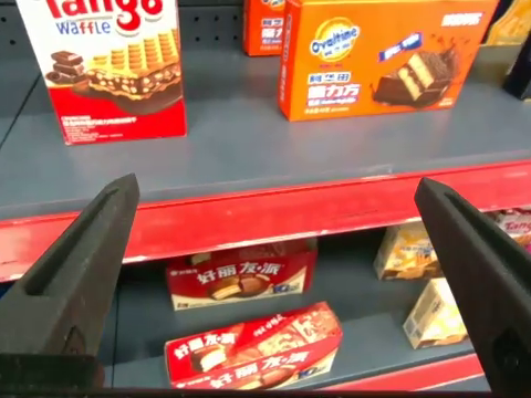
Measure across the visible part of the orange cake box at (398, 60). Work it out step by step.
Real size ~ 17.4 cm
Edges: (281, 60), (472, 60)
Apparent size = 472 - 281 = 191 px
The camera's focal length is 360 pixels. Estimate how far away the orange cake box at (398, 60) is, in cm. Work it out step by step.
Distance = focal length * real size / apparent size = 360 * 17.4 / 191 = 32.8 cm
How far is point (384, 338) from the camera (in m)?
0.601
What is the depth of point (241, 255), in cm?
59.1
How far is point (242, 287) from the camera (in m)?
0.635
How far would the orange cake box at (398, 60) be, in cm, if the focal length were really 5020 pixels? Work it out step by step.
Distance = focal length * real size / apparent size = 5020 * 17.4 / 191 = 457.3 cm
